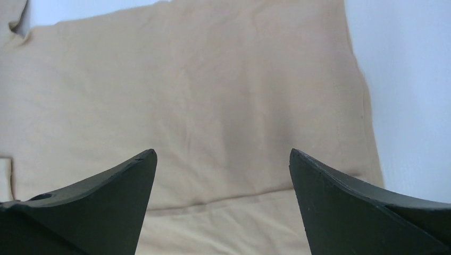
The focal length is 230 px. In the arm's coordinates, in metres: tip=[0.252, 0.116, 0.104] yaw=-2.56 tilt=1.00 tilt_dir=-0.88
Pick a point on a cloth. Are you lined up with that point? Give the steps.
Cloth: pixel (218, 82)
Spot straight below the gripper: (238, 153)
Error right in the image ≈ -0.020 m
Error up in the image ≈ 0.078 m
Image right, in the arm's axes = (cos(yaw), sin(yaw)) = (cos(-2.56), sin(-2.56)) = (-0.836, -0.549)
Image up, in the arm's axes = (-sin(yaw), cos(yaw)) = (0.549, -0.836)
Move = error right × image right + error up × image up = -0.020 × (-0.836, -0.549) + 0.078 × (0.549, -0.836) = (0.060, -0.054) m
New position = tip + move = (0.252, 0.116) + (0.060, -0.054) = (0.312, 0.062) m
Length of the move = √(0.060² + (-0.054)²) = 0.081 m
Lined up (within 0.02 m)? 0.081 ≥ 0.02, so no
